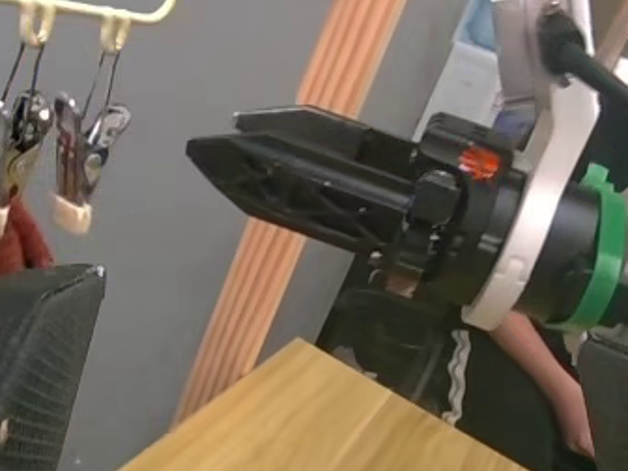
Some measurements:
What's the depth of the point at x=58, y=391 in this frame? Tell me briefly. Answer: About 8.3 centimetres.
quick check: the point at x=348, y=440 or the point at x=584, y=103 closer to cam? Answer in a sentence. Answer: That's the point at x=584, y=103.
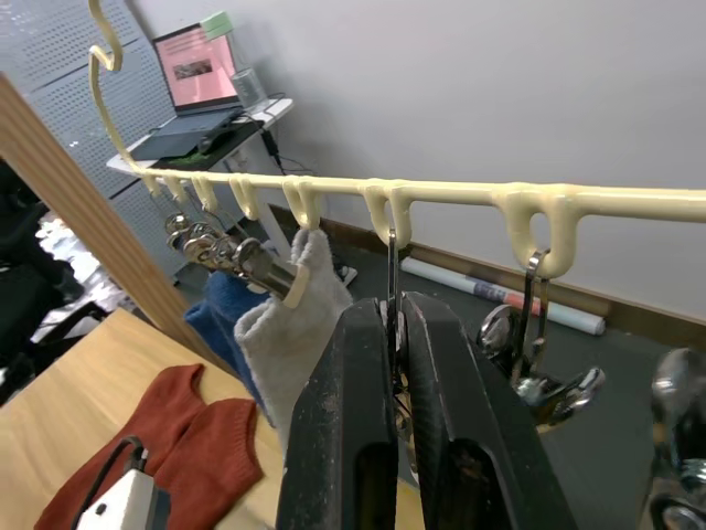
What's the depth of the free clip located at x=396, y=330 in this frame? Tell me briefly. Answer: About 9.2 centimetres.
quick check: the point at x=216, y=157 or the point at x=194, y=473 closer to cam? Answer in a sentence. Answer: That's the point at x=194, y=473.
